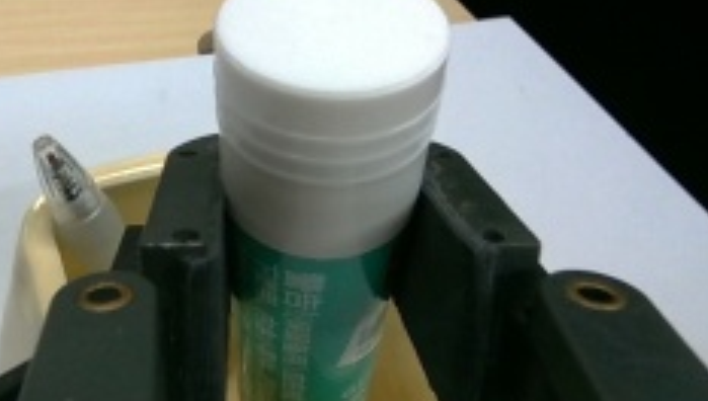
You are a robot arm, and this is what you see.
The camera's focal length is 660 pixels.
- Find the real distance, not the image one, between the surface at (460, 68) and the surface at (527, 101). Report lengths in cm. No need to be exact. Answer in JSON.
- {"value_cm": 5}
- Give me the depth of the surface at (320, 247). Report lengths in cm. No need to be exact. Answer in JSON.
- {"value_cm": 9}
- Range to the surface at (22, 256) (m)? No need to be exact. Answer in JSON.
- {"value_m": 0.12}
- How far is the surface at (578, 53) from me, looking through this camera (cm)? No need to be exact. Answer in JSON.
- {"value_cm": 112}
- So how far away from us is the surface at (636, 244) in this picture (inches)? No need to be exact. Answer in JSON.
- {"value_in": 16}
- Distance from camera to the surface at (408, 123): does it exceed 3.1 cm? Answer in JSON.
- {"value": true}
